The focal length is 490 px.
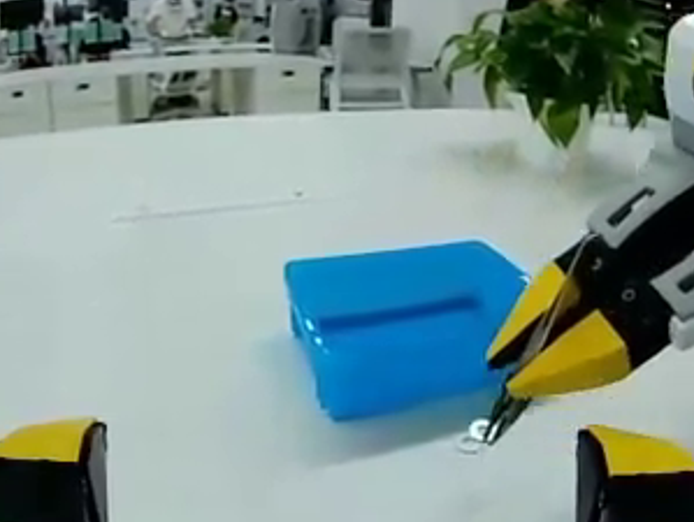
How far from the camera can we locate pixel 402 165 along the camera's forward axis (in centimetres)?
79.1

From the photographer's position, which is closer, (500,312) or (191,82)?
(500,312)

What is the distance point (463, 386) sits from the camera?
1.002 feet

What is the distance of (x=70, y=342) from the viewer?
0.330m

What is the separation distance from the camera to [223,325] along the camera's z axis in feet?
1.223

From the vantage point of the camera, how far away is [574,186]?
0.730 meters

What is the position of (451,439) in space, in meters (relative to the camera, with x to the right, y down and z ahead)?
(0.062, 0.108, 0.276)

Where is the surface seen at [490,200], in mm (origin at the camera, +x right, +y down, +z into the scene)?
(200, -81, 655)

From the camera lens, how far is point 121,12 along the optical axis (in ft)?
14.465

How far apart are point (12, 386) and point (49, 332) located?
0.223ft

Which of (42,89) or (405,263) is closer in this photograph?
(405,263)

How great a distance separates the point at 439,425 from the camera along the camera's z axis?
288mm

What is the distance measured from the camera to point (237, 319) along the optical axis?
0.383 metres

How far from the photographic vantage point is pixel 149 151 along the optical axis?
806mm

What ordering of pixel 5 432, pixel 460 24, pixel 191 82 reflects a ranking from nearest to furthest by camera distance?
1. pixel 5 432
2. pixel 460 24
3. pixel 191 82

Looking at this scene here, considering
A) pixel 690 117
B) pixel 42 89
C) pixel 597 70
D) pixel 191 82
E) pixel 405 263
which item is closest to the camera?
pixel 690 117

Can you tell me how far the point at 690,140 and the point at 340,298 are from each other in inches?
10.48

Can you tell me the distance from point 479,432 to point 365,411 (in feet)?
0.230

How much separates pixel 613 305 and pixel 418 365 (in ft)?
0.451

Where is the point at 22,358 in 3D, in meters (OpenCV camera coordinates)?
(-0.239, 0.081, 0.302)

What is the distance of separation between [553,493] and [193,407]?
0.718 ft

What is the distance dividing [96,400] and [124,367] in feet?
0.123

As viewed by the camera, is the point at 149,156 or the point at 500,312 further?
the point at 149,156
